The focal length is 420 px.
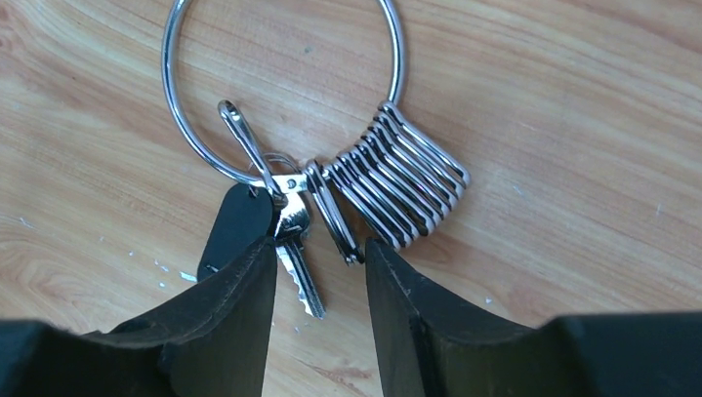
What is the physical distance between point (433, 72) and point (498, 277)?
7.3 cm

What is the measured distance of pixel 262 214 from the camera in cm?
14.9

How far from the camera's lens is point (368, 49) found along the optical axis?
138 mm

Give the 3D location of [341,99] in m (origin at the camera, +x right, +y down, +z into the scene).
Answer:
(-0.003, -0.034, 0.143)

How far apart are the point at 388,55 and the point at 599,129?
0.070 m

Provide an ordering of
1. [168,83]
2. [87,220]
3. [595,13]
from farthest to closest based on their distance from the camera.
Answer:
[87,220] > [168,83] > [595,13]

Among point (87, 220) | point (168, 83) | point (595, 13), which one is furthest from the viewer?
point (87, 220)

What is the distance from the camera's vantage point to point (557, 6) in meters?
0.127

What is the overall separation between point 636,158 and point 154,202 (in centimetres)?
16.9

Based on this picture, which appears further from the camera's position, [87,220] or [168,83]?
[87,220]

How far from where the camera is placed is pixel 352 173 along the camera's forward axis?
0.143 metres

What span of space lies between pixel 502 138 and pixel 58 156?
17.1cm

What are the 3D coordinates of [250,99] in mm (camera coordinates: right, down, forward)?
(-36, -35, 147)

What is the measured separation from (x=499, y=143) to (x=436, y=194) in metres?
0.026

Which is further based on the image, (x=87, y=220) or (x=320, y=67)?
(x=87, y=220)

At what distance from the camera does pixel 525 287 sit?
0.148 metres

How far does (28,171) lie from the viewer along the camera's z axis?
0.550 ft

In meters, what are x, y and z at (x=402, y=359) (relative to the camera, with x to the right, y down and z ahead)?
(0.012, 0.038, 0.099)

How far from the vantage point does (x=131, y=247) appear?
0.168 m

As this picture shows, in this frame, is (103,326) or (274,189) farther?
(103,326)

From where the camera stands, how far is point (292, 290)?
16.1 centimetres

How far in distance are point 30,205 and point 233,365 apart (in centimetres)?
14.6

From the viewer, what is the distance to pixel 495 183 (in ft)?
0.464
